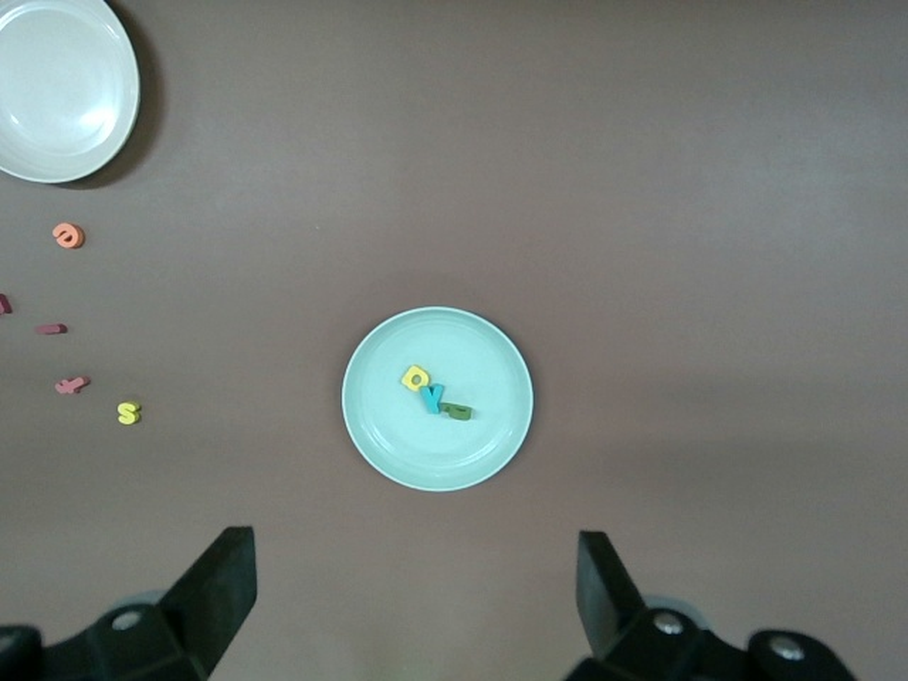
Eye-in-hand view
[request] how far ahead of the gripper tips is the plate at pixel (433, 453) along its axis
Give it in metres. Round it.
[reply] 0.43 m forward.
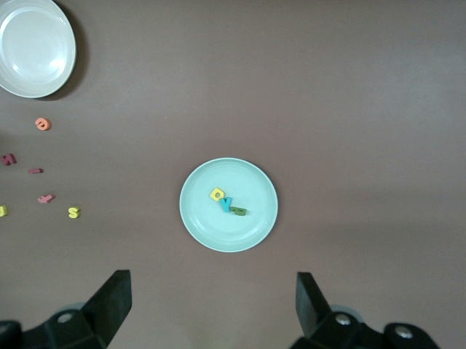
[request] how far ahead of the gripper tips is the plate at pixel (223, 232) along its axis
Give it in metres. Round it.
[reply] 0.43 m forward.
